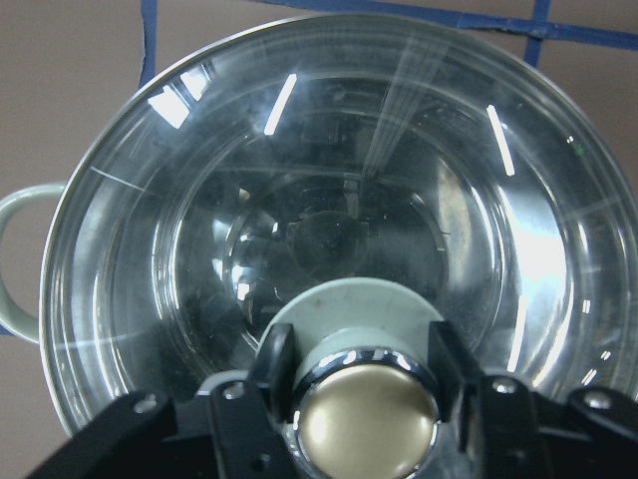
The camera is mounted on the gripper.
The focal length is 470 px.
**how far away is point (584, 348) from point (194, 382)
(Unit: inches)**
Around 7.6 inches.

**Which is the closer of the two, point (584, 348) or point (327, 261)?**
Point (584, 348).

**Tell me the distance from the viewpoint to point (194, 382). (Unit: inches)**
Around 9.8 inches.

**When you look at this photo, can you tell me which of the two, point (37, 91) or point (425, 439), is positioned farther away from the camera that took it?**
Point (37, 91).

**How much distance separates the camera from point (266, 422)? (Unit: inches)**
Around 3.8 inches.

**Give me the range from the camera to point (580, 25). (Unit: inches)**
Around 11.5 inches.

